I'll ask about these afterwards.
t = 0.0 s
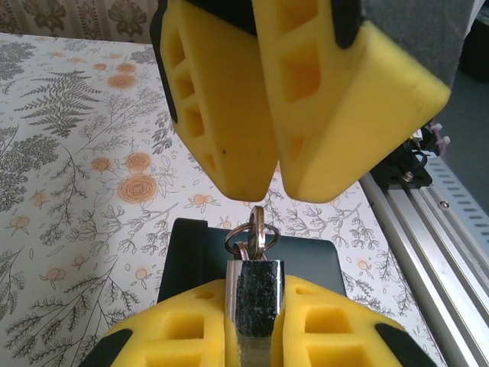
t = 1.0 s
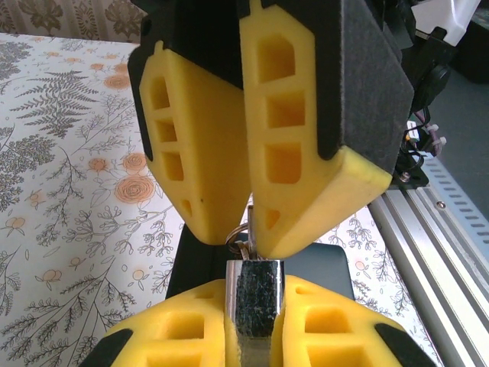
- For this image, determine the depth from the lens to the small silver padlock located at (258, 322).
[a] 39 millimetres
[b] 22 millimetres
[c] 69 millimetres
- c
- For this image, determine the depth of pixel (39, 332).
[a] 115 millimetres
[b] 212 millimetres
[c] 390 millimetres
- b
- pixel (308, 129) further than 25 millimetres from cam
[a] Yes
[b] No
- a
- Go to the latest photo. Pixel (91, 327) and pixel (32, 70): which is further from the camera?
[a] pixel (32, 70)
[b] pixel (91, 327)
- a
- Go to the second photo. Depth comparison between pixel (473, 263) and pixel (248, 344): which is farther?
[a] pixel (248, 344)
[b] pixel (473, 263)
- b
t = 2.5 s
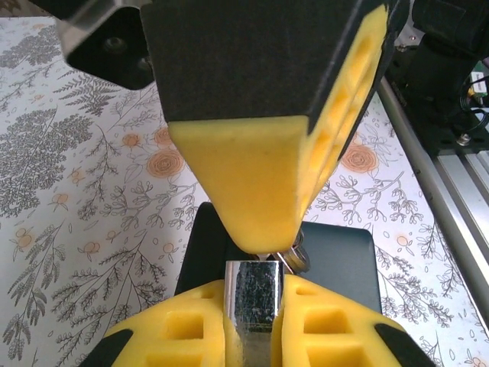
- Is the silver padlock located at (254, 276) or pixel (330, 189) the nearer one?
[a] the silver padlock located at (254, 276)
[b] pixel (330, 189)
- a
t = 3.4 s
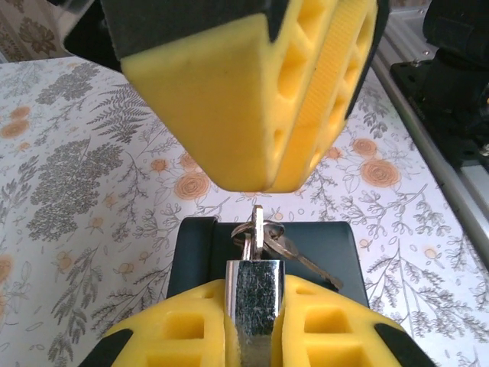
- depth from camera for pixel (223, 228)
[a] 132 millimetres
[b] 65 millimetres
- a
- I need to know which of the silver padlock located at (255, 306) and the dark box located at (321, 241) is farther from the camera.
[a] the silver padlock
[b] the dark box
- b
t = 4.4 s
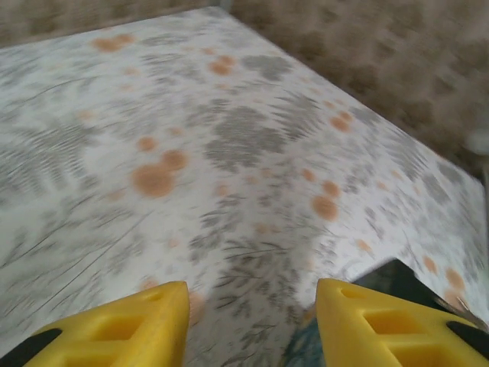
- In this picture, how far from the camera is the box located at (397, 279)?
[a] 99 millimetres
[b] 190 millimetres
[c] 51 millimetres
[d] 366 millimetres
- b
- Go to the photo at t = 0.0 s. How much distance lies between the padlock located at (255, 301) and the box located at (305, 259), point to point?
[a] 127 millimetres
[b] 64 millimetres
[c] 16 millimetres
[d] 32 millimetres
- b
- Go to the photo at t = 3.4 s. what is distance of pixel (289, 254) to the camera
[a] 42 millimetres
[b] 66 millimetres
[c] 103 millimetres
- c
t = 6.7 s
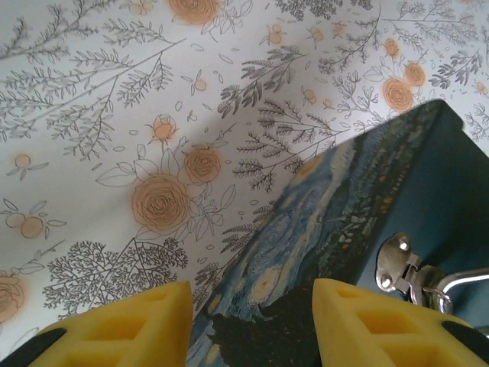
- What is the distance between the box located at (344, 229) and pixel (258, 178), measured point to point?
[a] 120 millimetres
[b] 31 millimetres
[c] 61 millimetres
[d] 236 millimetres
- a
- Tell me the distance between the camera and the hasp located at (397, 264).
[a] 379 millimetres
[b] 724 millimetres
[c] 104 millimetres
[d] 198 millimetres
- c
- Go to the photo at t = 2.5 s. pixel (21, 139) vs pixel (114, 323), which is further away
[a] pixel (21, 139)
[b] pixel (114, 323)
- a
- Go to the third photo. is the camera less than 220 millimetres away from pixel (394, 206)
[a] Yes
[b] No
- b
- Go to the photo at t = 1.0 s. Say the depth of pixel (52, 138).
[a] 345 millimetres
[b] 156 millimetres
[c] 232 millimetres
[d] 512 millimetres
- a
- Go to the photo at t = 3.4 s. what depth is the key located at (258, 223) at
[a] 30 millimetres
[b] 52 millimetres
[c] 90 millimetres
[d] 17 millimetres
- c
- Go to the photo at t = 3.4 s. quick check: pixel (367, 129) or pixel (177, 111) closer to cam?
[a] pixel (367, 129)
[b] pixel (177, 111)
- b
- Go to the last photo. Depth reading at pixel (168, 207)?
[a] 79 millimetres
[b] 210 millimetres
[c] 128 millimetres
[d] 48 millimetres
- b
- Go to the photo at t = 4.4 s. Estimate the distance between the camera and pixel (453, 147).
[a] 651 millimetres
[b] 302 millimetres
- a
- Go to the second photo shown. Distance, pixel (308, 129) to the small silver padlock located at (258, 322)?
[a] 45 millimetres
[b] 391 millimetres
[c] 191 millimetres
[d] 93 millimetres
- a
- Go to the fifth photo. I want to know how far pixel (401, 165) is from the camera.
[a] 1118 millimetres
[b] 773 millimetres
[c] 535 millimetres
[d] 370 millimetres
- c
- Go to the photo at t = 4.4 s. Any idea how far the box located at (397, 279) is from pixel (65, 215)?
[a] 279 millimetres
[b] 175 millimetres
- a
